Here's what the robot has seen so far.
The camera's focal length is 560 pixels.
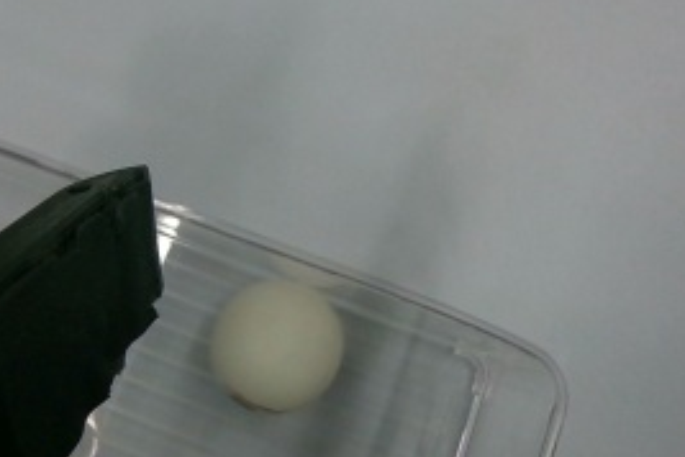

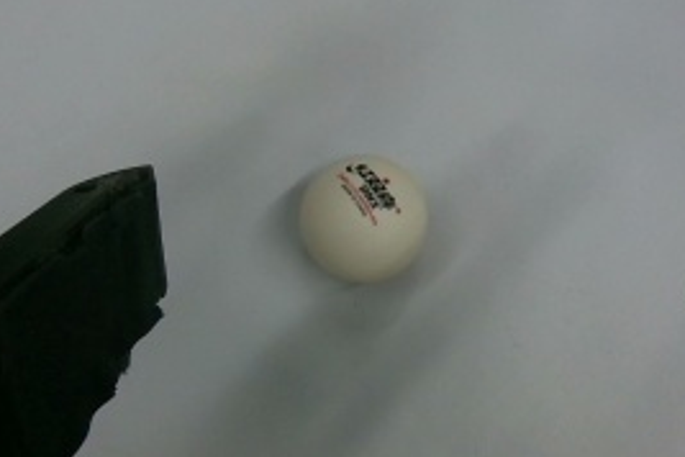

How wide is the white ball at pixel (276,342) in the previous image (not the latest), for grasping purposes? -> About 0.039 m
